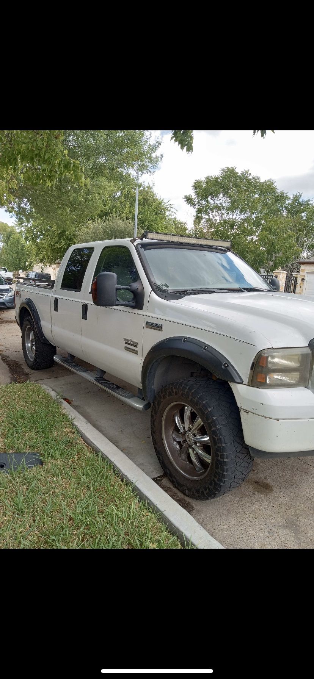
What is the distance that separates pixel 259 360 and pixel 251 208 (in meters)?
15.0

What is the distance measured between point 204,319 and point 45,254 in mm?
34695

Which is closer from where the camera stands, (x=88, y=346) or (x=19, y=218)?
(x=88, y=346)

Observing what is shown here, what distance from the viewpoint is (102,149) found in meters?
14.6

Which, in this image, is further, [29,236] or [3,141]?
[29,236]

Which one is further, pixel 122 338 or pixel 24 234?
pixel 24 234

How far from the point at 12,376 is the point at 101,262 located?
2.47 m

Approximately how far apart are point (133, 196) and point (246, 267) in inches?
1171

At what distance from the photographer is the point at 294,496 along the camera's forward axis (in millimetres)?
2920

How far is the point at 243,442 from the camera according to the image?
2445 millimetres

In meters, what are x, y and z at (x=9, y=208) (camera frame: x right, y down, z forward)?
(-6.38, -5.68, 16.92)

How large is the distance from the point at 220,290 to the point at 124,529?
2041 mm

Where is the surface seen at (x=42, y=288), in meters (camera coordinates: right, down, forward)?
(-1.61, -0.72, 5.50)

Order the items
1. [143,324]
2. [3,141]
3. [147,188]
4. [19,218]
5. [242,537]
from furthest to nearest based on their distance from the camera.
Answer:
[147,188] > [19,218] > [3,141] > [143,324] > [242,537]

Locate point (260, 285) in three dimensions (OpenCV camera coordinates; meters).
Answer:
(1.03, -0.54, 3.90)

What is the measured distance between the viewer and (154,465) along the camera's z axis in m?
3.30

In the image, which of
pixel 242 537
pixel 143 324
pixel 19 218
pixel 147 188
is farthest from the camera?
pixel 147 188

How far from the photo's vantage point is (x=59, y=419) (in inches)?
146

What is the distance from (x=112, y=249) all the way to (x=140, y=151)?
1652 centimetres

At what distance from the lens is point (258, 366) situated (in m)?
2.23

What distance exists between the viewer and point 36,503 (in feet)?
8.21

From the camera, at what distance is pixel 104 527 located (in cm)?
230

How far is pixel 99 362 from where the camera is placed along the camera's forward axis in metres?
3.98
